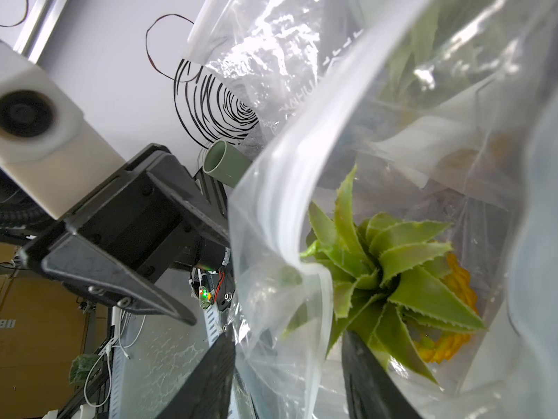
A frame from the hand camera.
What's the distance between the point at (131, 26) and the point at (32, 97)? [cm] 49.2
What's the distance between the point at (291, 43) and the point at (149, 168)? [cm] 11.7
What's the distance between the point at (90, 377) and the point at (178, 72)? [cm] 77.2
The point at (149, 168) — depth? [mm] 153
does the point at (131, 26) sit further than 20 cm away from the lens Yes.
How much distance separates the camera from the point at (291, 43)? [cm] 14.6
